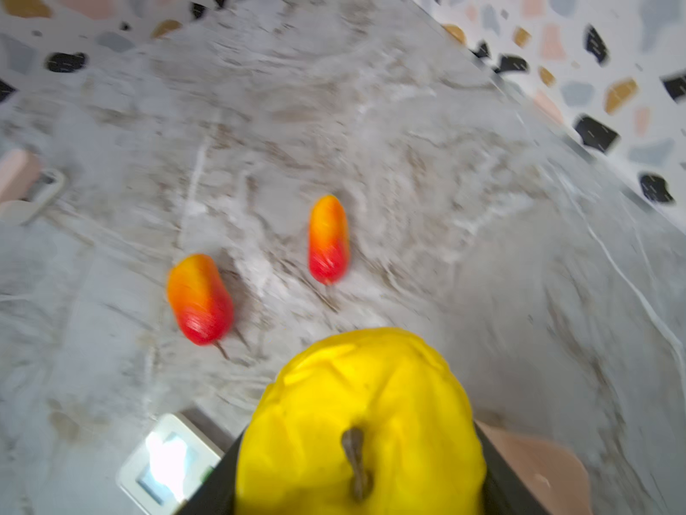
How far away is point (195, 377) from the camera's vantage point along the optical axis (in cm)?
27.2

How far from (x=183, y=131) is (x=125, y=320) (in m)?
0.212

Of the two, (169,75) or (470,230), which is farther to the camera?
(169,75)

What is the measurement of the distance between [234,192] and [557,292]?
1.222ft

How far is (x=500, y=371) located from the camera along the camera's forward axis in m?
0.274

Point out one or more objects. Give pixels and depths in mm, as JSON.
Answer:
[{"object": "yellow fruit", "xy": [358, 402], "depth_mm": 71}]

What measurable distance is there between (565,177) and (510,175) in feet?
0.240

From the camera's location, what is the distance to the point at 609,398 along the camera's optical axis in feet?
0.872

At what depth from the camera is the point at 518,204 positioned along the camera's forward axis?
335mm

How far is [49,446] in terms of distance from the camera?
0.255 m

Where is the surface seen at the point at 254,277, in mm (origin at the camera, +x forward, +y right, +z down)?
(303, -89, 19)

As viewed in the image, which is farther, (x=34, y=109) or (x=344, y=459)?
(x=34, y=109)

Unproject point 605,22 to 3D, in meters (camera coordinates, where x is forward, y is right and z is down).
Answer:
(0.304, 0.299, -0.251)

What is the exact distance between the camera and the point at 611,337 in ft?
0.932

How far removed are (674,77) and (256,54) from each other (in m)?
0.500

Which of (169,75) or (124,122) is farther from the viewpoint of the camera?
(169,75)

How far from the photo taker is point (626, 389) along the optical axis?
0.879 ft

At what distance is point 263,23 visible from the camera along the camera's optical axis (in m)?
0.426
